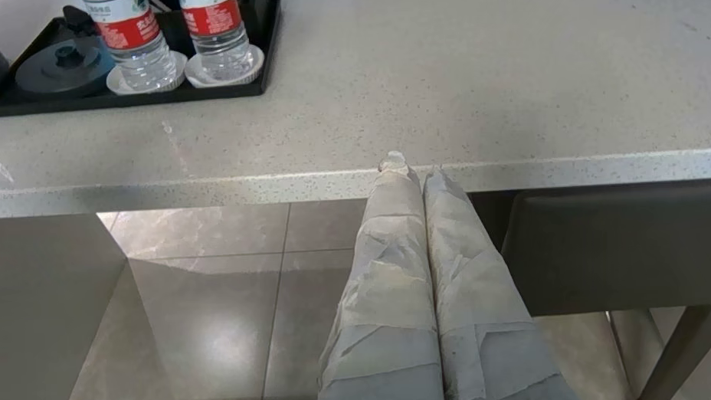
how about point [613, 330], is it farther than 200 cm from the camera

no

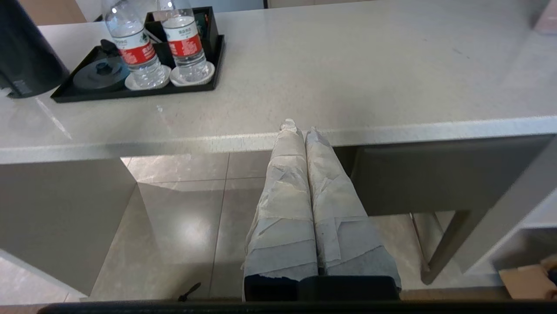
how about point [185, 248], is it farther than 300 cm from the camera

no

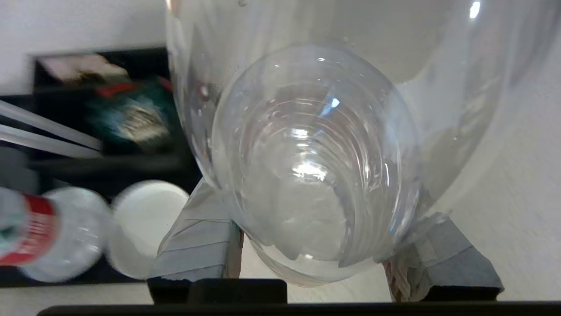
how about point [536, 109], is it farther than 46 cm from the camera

no

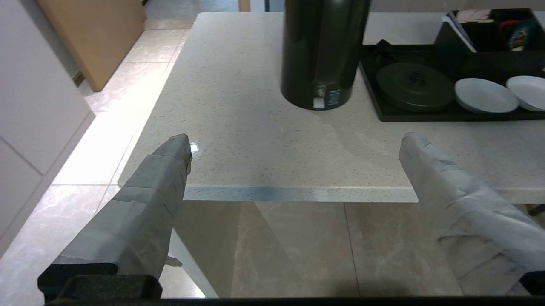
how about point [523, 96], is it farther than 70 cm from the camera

no

